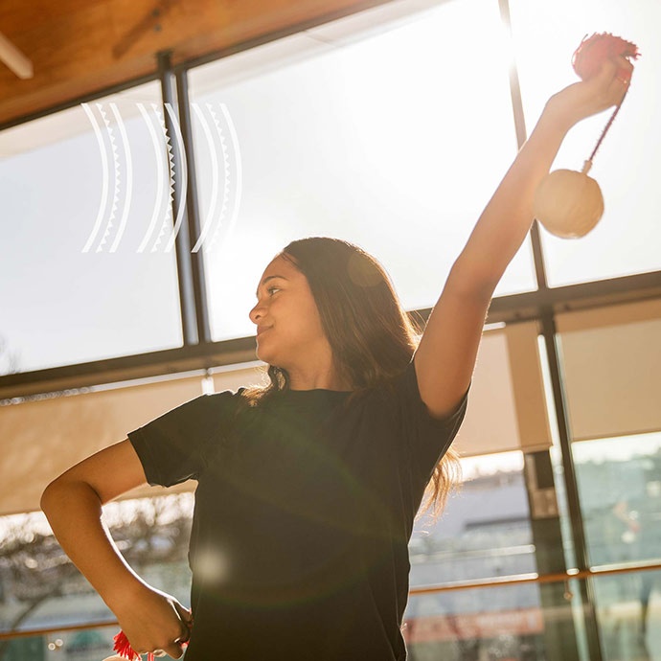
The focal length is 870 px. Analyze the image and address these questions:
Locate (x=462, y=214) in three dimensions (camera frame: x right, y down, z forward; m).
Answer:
(0.59, -0.52, 3.88)

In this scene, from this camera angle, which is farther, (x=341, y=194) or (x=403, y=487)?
(x=341, y=194)

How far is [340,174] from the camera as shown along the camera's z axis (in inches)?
162

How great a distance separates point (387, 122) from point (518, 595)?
2183 millimetres

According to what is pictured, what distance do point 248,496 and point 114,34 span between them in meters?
3.90

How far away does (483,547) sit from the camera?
3650 millimetres

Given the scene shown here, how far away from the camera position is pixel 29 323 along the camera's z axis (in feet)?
15.1

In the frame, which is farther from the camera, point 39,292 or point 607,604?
point 39,292

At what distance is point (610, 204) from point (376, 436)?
294 centimetres

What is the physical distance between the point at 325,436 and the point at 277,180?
127 inches

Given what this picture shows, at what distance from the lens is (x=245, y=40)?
4363 millimetres

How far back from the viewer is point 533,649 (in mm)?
3479

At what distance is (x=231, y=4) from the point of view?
4.20 metres

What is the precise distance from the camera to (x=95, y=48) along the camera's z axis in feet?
14.6

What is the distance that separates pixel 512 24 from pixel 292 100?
1.09m

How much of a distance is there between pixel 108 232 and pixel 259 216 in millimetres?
861

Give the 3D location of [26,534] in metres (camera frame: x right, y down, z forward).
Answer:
(-1.56, 1.04, 4.44)

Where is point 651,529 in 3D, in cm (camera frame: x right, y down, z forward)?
(129, 80, 348)

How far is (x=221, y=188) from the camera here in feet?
14.2

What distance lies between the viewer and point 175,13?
4289 millimetres

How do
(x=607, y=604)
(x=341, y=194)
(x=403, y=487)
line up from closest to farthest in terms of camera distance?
(x=403, y=487) → (x=607, y=604) → (x=341, y=194)

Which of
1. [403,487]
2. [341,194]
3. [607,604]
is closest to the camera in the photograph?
[403,487]

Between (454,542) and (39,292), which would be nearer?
(454,542)
